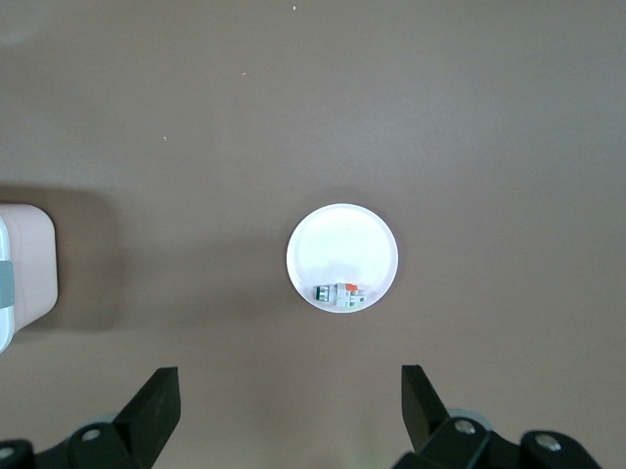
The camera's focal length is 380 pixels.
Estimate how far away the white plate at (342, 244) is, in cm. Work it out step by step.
Physical size ≈ 18.5 cm
Edges: (287, 257), (397, 257)
Size in the image = 397 − 287 = 110 px
Distance from the camera = focal length × physical size / size in the image = 380 × 18.5 / 110 = 63.9 cm
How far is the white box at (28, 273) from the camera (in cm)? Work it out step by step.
Physical size ≈ 18.9 cm
Edges: (28, 205), (28, 323)
Size in the image = 323 − 205 = 118 px
Distance from the camera = focal length × physical size / size in the image = 380 × 18.9 / 118 = 60.9 cm
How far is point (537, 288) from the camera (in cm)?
64.3
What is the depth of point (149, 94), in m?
0.618
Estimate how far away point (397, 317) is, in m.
0.657
